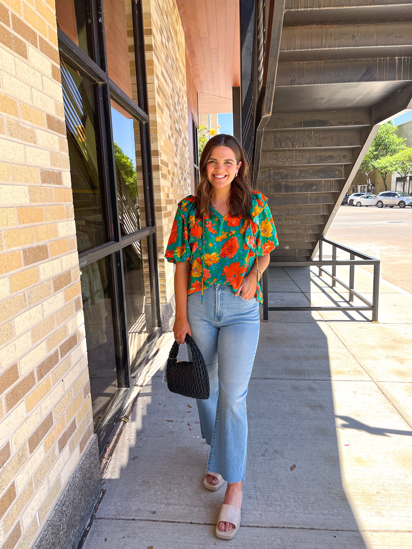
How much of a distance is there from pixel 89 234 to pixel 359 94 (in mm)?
3907

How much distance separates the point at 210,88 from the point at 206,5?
6656 mm

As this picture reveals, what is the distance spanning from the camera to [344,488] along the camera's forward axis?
2.43 metres

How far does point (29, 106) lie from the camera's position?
1.65 metres

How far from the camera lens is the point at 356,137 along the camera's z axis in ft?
20.1

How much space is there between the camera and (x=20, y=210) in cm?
155

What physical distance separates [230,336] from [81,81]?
205 cm

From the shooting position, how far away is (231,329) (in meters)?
2.16

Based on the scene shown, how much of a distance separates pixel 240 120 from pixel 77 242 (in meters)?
9.41

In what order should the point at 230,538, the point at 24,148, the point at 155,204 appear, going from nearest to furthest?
the point at 24,148 → the point at 230,538 → the point at 155,204

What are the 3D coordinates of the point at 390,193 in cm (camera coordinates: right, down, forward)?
(1653, -721, 3700)

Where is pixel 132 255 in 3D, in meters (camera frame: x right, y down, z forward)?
(-0.74, -0.19, 4.20)

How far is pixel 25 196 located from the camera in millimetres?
1600

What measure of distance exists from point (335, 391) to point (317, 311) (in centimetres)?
252

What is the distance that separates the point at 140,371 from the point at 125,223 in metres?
1.42

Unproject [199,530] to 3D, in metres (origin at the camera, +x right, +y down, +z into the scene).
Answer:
(-0.03, 1.33, 2.16)

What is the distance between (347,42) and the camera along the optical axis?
4.15m

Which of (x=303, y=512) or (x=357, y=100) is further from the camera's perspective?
(x=357, y=100)

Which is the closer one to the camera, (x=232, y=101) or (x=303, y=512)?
(x=303, y=512)

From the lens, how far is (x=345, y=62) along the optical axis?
4531 millimetres

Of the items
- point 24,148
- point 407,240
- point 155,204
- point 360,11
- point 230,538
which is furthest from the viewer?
point 407,240

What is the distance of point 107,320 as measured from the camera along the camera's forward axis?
328cm

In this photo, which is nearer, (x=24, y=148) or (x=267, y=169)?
(x=24, y=148)
